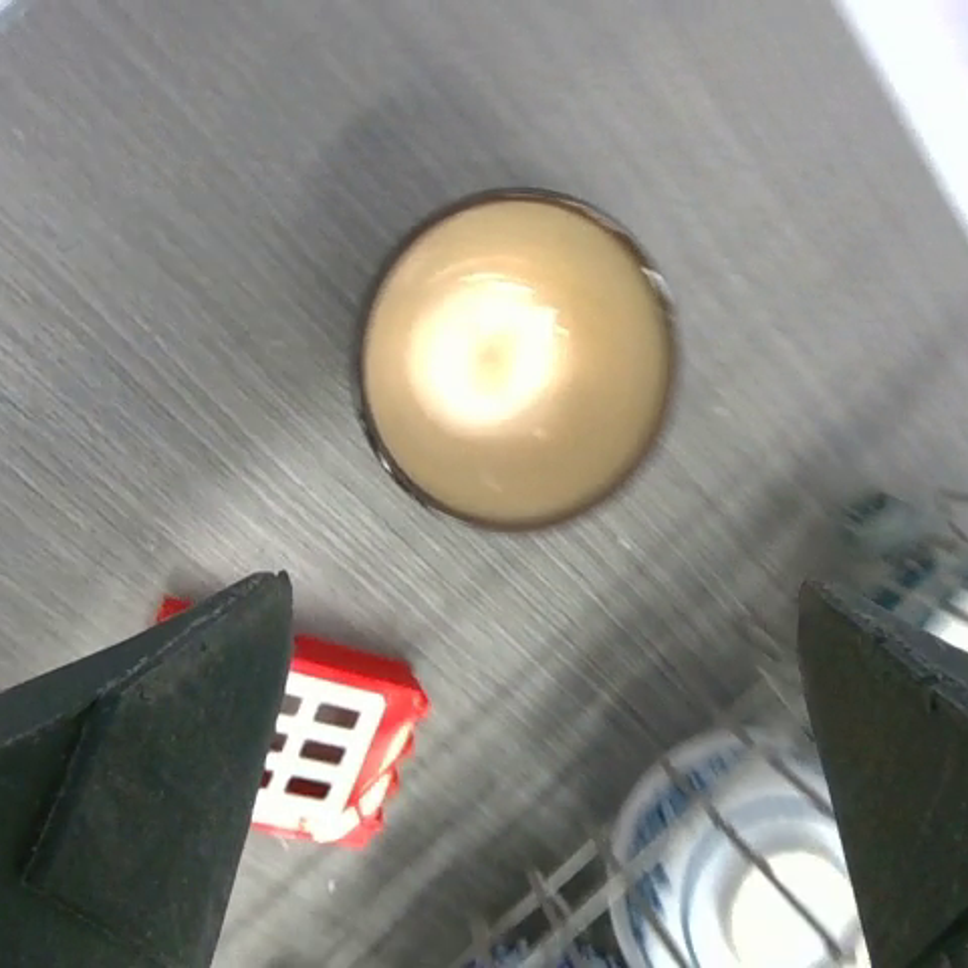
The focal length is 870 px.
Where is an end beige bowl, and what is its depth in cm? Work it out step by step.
Pixel: (517, 333)
Edge pixels: (517, 190), (517, 529)
Size in the image = 529 − 190 = 339 px
Actual size ≈ 11.0 cm
Distance from the camera = focal length × actual size / size in the image = 870 × 11.0 / 339 = 28.2 cm
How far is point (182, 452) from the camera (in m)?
0.31
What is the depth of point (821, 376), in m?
0.40
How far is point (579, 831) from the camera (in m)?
0.40
